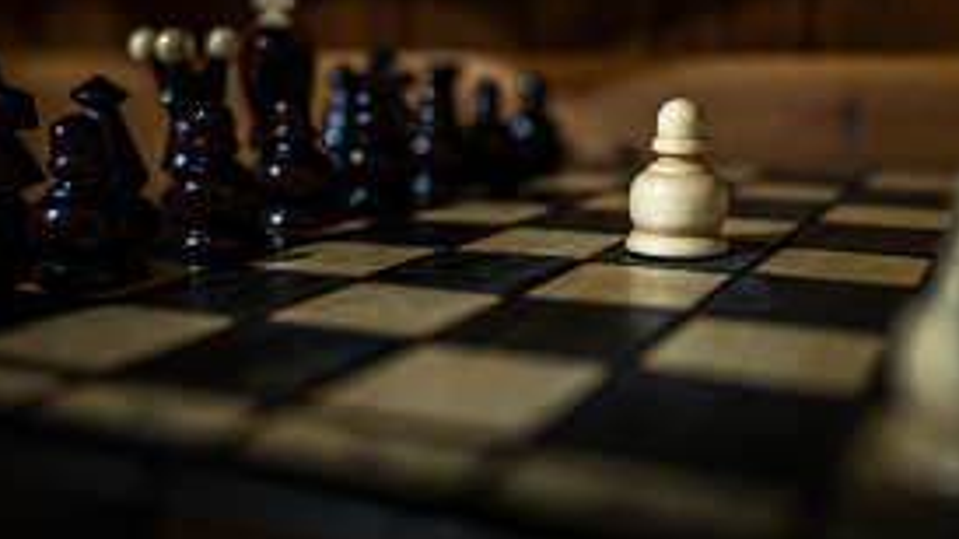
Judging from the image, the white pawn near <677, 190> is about 0.039 meters long.
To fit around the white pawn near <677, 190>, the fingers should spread 0.024 meters.
